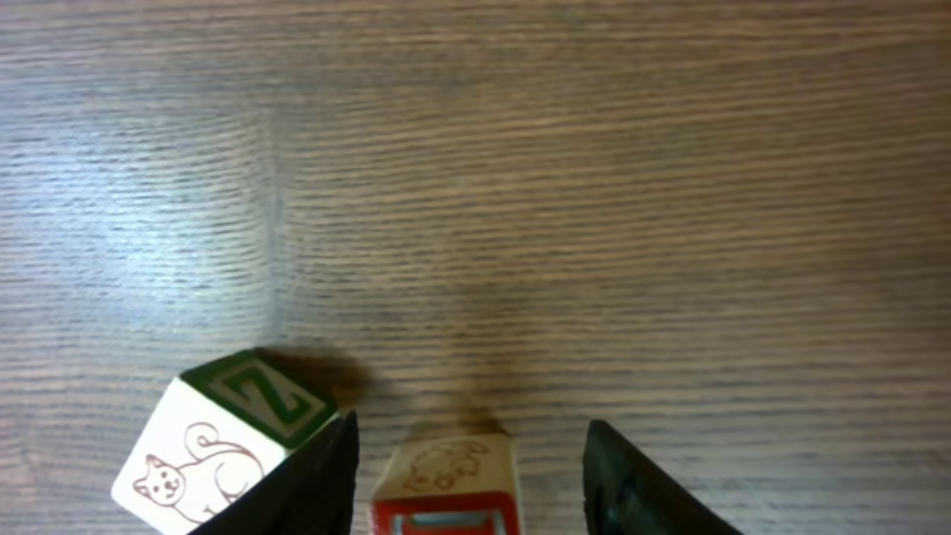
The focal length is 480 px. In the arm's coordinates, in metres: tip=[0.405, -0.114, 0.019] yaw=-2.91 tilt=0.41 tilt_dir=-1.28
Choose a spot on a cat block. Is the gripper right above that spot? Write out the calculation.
Cat block: pixel (448, 488)
Where the gripper would land: (473, 399)
Offset right in the picture ≈ -0.004 m
Offset up in the picture ≈ -0.010 m
Picture right, in the arm's axes = (cos(yaw), sin(yaw)) = (cos(-2.91), sin(-2.91)) = (-0.973, -0.230)
Picture up, in the arm's axes = (-sin(yaw), cos(yaw)) = (0.230, -0.973)
Move = offset right × picture right + offset up × picture up = -0.004 × (-0.973, -0.230) + (-0.010) × (0.230, -0.973) = (0.002, 0.011) m
Goal = tip + move = (0.405, -0.114) + (0.002, 0.011) = (0.407, -0.103) m
Distance to move = √(0.002² + 0.011²) = 0.011 m
Lined up (within 0.02 m)? 0.011 < 0.02, so yes
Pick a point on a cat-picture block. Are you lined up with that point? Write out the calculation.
Cat-picture block: pixel (235, 415)
Where the gripper would land: (473, 399)
Offset right in the picture ≈ -0.047 m
Offset up in the picture ≈ 0.004 m
Picture right, in the arm's axes = (cos(yaw), sin(yaw)) = (cos(-2.91), sin(-2.91)) = (-0.973, -0.230)
Picture up, in the arm's axes = (-sin(yaw), cos(yaw)) = (0.230, -0.973)
Move = offset right × picture right + offset up × picture up = -0.047 × (-0.973, -0.230) + 0.004 × (0.230, -0.973) = (0.047, 0.007) m
Goal = tip + move = (0.405, -0.114) + (0.047, 0.007) = (0.452, -0.107) m
Distance to move = √(0.047² + 0.007²) = 0.048 m
Lined up (within 0.02 m)? 0.048 ≥ 0.02, so no
